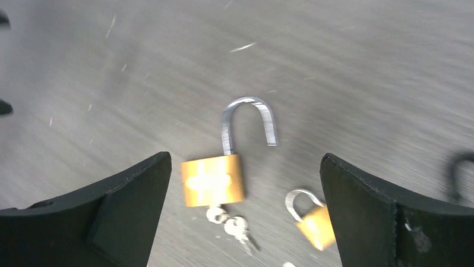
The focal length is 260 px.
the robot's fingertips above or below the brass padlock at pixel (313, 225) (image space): above
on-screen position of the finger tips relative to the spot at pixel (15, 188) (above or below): above
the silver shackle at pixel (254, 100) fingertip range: 6 inches
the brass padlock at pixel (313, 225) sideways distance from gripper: 3 inches right
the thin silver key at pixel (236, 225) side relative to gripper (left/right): left
